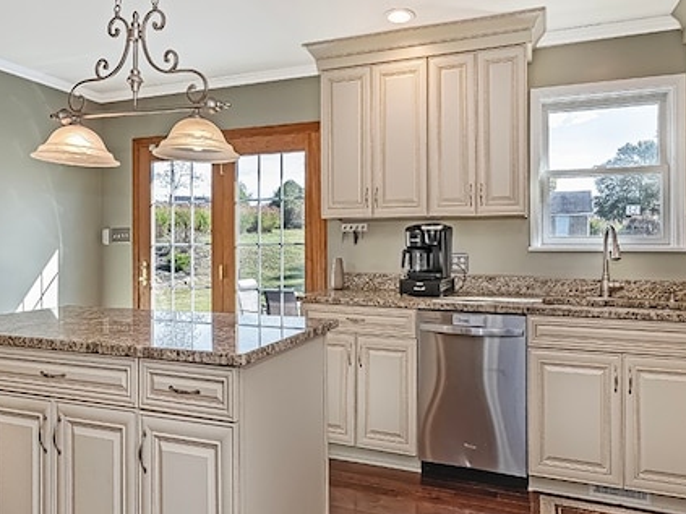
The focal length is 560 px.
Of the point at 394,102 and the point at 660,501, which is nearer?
the point at 660,501

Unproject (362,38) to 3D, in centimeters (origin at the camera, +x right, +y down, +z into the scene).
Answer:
(13, -138, 353)

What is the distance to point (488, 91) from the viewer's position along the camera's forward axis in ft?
10.7

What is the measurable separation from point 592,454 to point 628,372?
1.51 ft

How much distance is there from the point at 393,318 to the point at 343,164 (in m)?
1.12

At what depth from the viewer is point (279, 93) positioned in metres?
4.25

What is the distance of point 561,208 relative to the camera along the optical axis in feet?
11.4

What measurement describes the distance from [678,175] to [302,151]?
248 cm

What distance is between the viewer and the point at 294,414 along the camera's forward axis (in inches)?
77.0

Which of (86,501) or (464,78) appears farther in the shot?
(464,78)

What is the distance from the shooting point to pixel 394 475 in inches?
124

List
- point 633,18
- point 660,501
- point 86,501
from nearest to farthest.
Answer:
point 86,501
point 660,501
point 633,18

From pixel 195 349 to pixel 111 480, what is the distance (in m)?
0.55

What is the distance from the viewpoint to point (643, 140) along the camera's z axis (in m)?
3.28

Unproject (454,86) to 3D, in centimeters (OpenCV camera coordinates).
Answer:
(68, -102, 334)

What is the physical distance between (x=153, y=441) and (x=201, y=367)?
31 centimetres

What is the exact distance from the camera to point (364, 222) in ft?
12.9

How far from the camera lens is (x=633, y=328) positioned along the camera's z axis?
2.64m

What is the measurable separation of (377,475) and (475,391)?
0.75 meters

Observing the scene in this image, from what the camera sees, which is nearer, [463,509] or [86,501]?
[86,501]

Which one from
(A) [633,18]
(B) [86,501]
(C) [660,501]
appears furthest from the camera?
(A) [633,18]

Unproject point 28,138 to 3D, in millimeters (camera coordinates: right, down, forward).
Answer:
(-2304, -870, 4243)

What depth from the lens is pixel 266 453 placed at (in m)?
1.77
